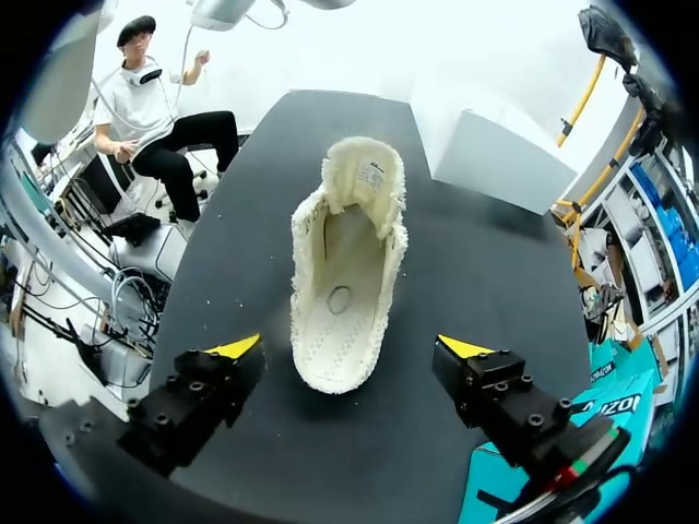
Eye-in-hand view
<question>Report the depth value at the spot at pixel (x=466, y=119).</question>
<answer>249 millimeters</answer>
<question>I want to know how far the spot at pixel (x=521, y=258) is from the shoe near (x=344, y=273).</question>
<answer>293 millimeters</answer>
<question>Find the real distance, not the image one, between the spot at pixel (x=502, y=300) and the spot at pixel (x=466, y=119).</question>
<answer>256 millimeters</answer>
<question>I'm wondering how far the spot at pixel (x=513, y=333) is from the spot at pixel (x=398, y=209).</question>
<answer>236 millimeters</answer>
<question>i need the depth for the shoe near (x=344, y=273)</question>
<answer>231 millimeters</answer>
